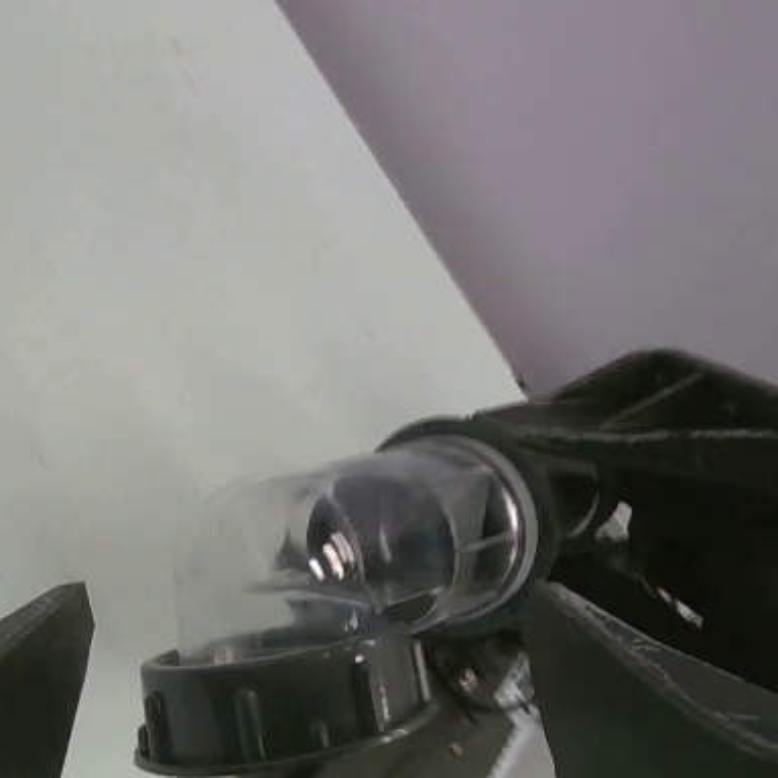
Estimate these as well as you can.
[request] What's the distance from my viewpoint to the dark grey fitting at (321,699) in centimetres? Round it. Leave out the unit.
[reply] 16
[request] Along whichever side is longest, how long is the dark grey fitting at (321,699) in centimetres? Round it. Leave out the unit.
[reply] 6
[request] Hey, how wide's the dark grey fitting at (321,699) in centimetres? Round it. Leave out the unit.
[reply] 3
